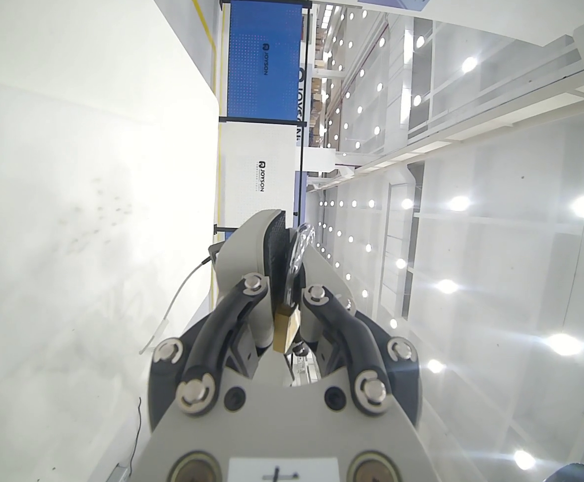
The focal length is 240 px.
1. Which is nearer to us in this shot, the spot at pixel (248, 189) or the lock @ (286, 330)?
the lock @ (286, 330)
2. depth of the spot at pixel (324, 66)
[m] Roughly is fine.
approximately 5.81 metres
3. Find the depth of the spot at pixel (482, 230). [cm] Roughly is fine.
approximately 382 centimetres
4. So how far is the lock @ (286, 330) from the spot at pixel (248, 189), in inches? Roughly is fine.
approximately 122 inches
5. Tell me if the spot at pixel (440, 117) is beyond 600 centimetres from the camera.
no
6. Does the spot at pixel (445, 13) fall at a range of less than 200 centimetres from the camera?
no
